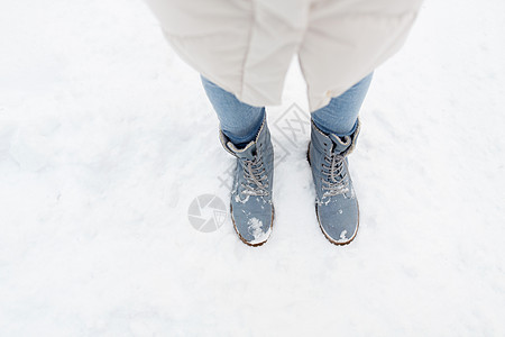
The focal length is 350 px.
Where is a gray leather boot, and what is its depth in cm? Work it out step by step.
Position in the image: (253, 188)
Endpoints: (253, 245), (264, 118)
Apparent size = √((264 − 253)² + (245 − 118)²) = 127 px
Actual size ≈ 30.7 cm
Distance = focal length × actual size ÷ apparent size = 350 × 30.7 ÷ 127 = 84.6 cm
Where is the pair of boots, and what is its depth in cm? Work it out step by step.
Position in the image: (323, 178)
Endpoints: (232, 185), (352, 188)
Apparent size = √((352 − 232)² + (188 − 185)²) = 120 px
Actual size ≈ 28.7 cm
Distance = focal length × actual size ÷ apparent size = 350 × 28.7 ÷ 120 = 83.7 cm
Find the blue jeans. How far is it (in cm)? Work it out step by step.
Position in the image: (253, 117)
Endpoints: (217, 112), (358, 110)
Apparent size = √((358 − 217)² + (112 − 110)²) = 141 px
Actual size ≈ 26.7 cm
Distance = focal length × actual size ÷ apparent size = 350 × 26.7 ÷ 141 = 66.3 cm
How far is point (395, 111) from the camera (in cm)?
99.0
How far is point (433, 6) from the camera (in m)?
1.19
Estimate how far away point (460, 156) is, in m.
0.93
